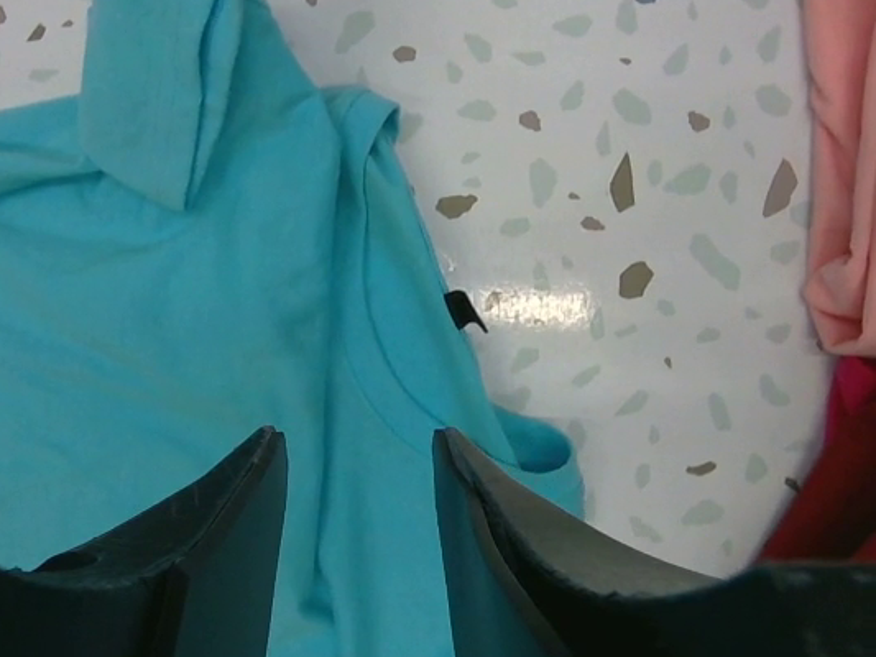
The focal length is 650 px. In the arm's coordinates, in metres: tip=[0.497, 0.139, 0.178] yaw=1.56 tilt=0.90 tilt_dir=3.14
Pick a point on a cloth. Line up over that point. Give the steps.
Cloth: pixel (170, 261)
Where the gripper would land: (364, 409)
Gap right in the image ~ -0.090 m
Gap up in the image ~ 0.070 m
Image right, in the arm's axes = (cos(yaw), sin(yaw)) = (cos(1.56), sin(1.56)) = (0.011, 1.000)
Image up, in the arm's axes = (-sin(yaw), cos(yaw)) = (-1.000, 0.011)
Move = gap right * image right + gap up * image up = -0.090 * (0.011, 1.000) + 0.070 * (-1.000, 0.011) = (-0.071, -0.089) m
Goal = tip + move = (0.497, 0.139) + (-0.071, -0.089) = (0.426, 0.050) m
Length of the move = sqrt((-0.071)**2 + (-0.089)**2) = 0.114 m
Lined up before moving (within 0.02 m)? 0.114 >= 0.02, so no
